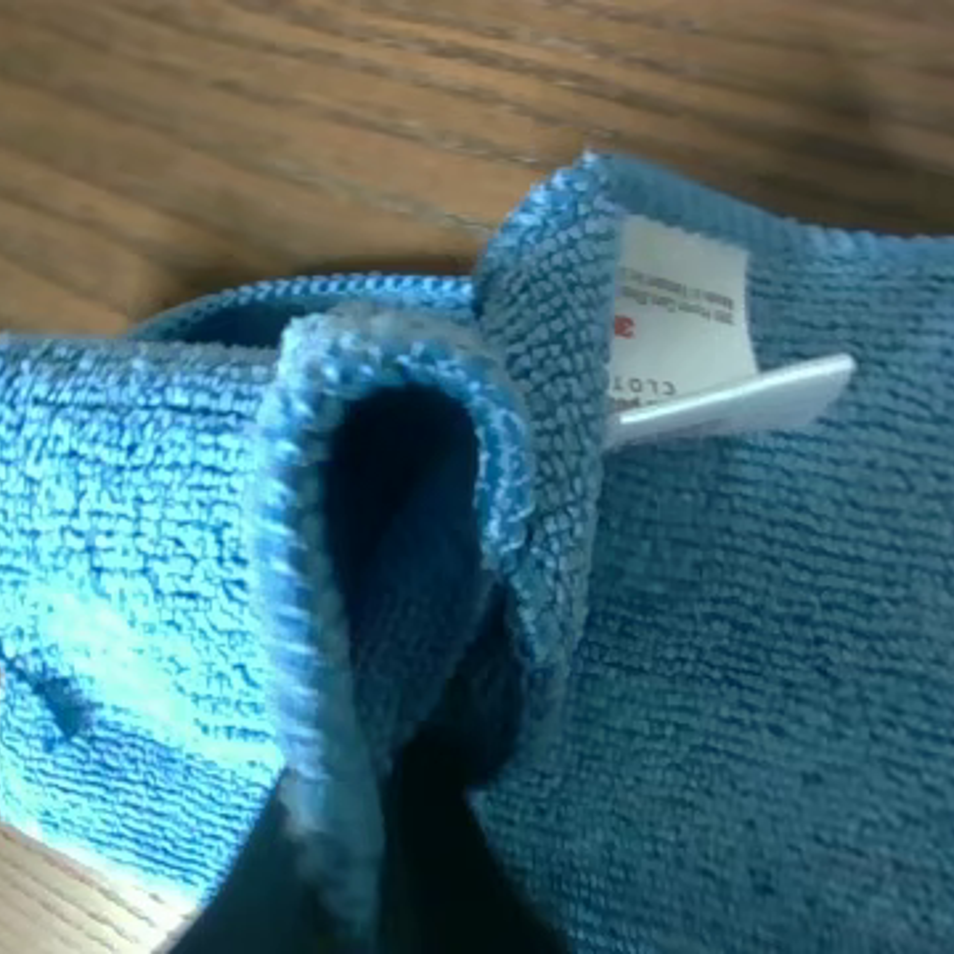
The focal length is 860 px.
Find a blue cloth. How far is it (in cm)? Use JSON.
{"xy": [812, 653], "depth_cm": 11.5}
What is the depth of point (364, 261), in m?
0.147
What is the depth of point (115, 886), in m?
0.172
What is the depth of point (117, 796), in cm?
14.4
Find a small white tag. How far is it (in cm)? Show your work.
Location: (682, 314)
Opposite edges: (683, 234), (683, 396)
Size in pixels = 396 - 234 = 162 px
Actual size ≈ 2.1 cm
Distance from the camera = focal length × actual size / size in pixels = 860 × 2.1 / 162 = 11.1 cm
